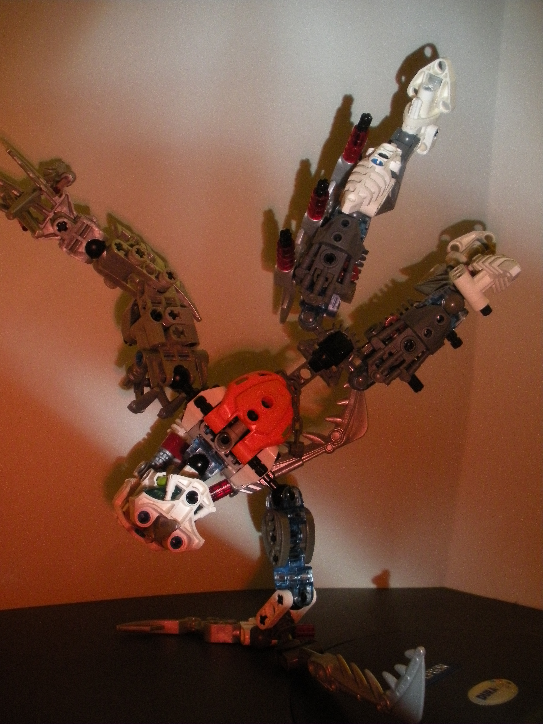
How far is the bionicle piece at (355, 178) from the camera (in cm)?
34.3
